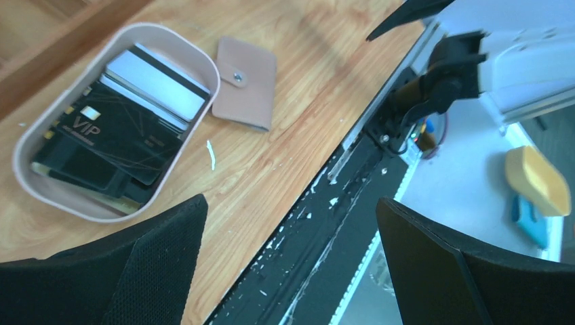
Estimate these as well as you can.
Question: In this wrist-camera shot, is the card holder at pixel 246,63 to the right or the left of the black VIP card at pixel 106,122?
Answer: right

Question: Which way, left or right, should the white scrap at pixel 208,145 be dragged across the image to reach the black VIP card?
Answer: left

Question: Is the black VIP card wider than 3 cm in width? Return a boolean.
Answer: true

